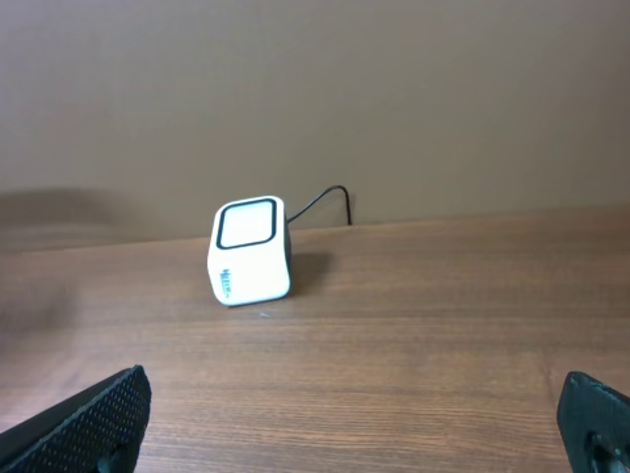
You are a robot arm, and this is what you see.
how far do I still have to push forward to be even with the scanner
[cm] 35.2 centimetres along the approach axis.
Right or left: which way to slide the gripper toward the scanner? It's left for the scanner.
